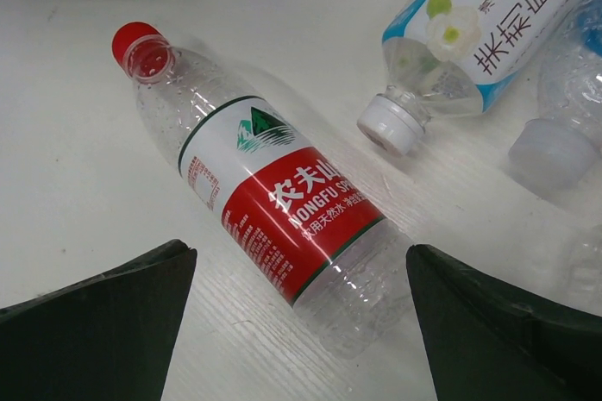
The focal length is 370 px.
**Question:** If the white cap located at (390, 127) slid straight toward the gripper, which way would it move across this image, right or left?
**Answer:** Left.

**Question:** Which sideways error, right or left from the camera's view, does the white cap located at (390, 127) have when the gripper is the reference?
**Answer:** Right.

